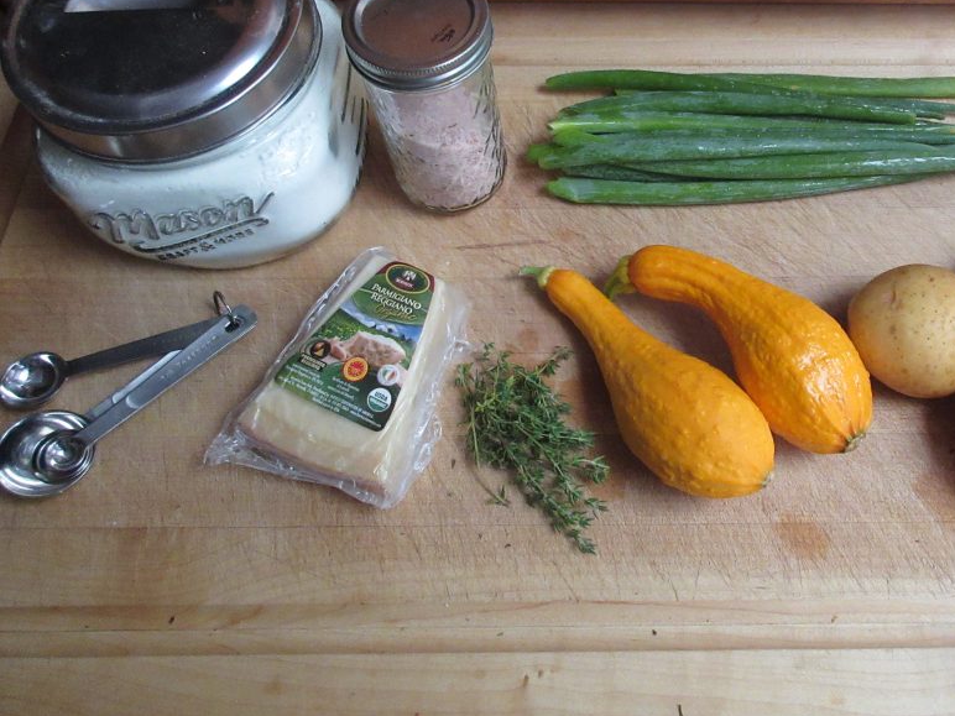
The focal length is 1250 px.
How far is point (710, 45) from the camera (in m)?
0.805
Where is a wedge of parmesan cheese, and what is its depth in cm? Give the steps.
Pixel: (337, 430)
Edges: (302, 471), (452, 294)
Size in pixels = √((452 − 302)² + (471 − 294)²) = 232 px
Real size ≈ 11.7 cm
Distance = focal length × real size ÷ size in pixels = 1250 × 11.7 ÷ 232 = 63.0 cm
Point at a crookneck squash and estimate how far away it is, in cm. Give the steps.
Pixel: (767, 345)
Edges: (642, 249), (867, 426)
Size in pixels = √((867 − 642)² + (426 − 249)²) = 286 px
Real size ≈ 14.4 cm
Distance = focal length × real size ÷ size in pixels = 1250 × 14.4 ÷ 286 = 62.9 cm
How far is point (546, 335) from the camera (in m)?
0.693
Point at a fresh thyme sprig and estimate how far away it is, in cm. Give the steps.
Pixel: (532, 439)
Edges: (479, 354), (595, 550)
Size in pixels = √((595 − 479)² + (550 − 354)²) = 228 px
Real size ≈ 11.9 cm
Distance = focal length × real size ÷ size in pixels = 1250 × 11.9 ÷ 228 = 65.2 cm
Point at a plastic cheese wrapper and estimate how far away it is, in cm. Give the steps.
Pixel: (355, 383)
Edges: (283, 475), (441, 280)
Size in pixels = √((441 − 283)² + (475 − 280)²) = 251 px
Real size ≈ 12.8 cm
Distance = focal length × real size ÷ size in pixels = 1250 × 12.8 ÷ 251 = 63.7 cm
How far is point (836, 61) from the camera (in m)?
0.796
